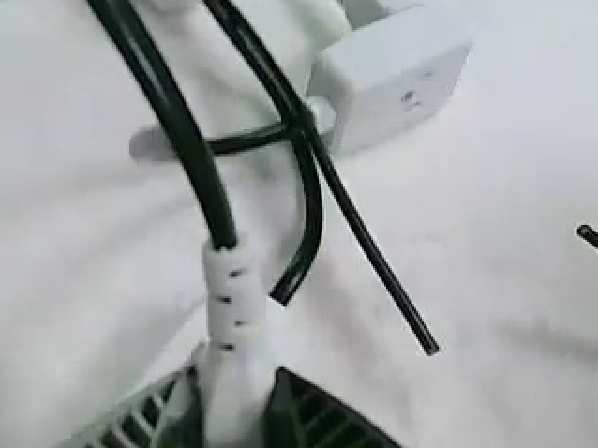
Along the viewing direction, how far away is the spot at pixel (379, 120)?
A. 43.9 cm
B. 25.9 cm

B. 25.9 cm

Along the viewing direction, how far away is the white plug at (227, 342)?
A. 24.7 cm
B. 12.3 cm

B. 12.3 cm

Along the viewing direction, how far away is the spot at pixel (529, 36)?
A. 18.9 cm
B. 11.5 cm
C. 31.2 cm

C. 31.2 cm

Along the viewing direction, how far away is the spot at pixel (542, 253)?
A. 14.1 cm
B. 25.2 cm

B. 25.2 cm

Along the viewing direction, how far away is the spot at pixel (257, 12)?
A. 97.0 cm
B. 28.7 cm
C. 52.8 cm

B. 28.7 cm

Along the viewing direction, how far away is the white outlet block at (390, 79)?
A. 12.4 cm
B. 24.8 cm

B. 24.8 cm

